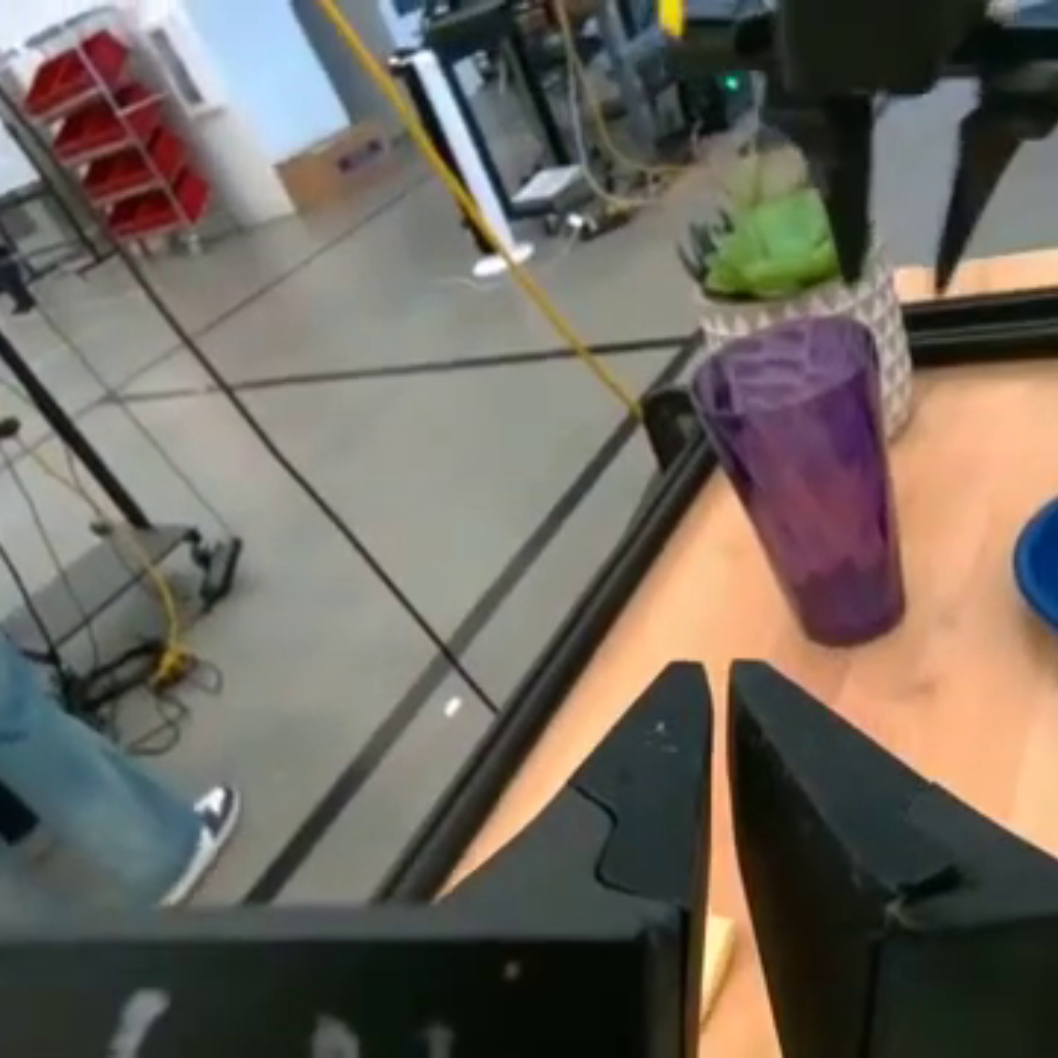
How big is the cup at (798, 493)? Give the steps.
True size ~ 17.1 cm
Edges: (779, 324), (816, 639)
Size in the image = sqrt((816 - 779)**2 + (639 - 324)**2) = 317 px
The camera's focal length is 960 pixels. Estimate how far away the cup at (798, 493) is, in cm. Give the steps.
Distance = focal length * true size / size in the image = 960 * 17.1 / 317 = 51.8 cm
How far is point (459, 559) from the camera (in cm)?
256.3
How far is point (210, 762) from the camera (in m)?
2.33
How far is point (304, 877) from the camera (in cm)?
190.9
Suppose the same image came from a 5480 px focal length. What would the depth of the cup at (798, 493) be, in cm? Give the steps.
Distance = focal length * true size / size in the image = 5480 * 17.1 / 317 = 295.6 cm
